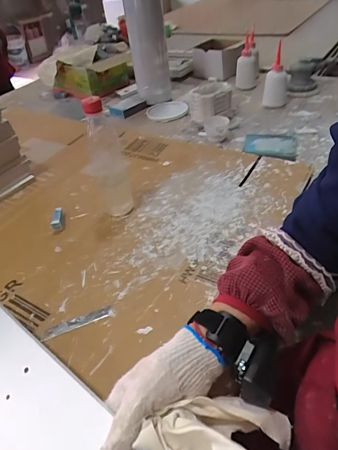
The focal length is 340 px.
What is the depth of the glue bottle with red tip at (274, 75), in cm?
98.8
